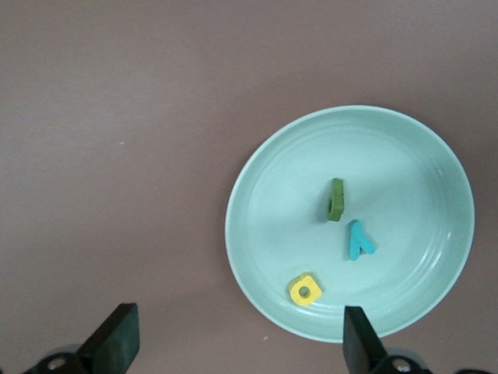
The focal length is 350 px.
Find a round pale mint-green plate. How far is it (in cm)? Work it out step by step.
Pixel: (266, 186)
Edge pixels: (225, 242), (474, 204)
Apparent span = √((474 - 225)² + (242 - 204)²) = 252 px
Actual span ≈ 19.9 cm
Depth = focal length × actual span / apparent span = 350 × 19.9 / 252 = 27.6 cm
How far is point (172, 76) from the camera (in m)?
0.276
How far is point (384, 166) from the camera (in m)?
0.287
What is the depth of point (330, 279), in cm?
31.0
